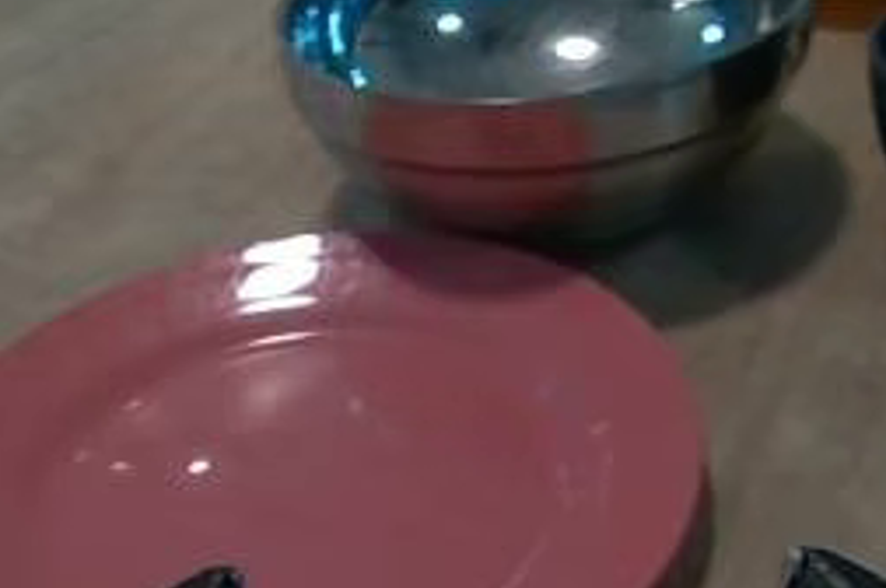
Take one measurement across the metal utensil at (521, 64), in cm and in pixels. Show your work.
Physical size: about 15.1 cm
Edge pixels: (285, 64), (796, 64)
Apparent size = 796 - 285 = 511 px
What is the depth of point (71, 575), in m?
0.349
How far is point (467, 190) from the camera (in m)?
0.411
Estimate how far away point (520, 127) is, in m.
0.392
